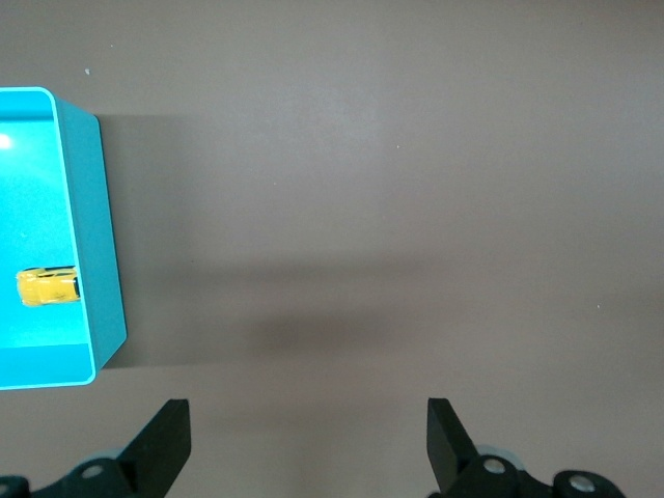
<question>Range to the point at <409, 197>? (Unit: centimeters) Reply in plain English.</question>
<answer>The camera is separated from the point at <409, 197> by 53 centimeters.</answer>
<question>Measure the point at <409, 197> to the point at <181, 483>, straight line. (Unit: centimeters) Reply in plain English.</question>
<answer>The point at <181, 483> lies at a distance from the point at <409, 197> of about 54 centimeters.</answer>
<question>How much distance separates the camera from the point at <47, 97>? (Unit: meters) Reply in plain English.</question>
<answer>From the lens, the point at <47, 97> is about 0.41 meters away.</answer>
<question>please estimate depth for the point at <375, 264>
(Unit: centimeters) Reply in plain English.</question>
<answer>The point at <375, 264> has a depth from the camera of 55 centimeters.</answer>
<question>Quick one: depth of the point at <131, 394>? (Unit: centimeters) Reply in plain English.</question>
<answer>Measured from the camera, the point at <131, 394> is 57 centimeters away.</answer>
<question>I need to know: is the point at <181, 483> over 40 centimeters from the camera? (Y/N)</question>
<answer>Y</answer>
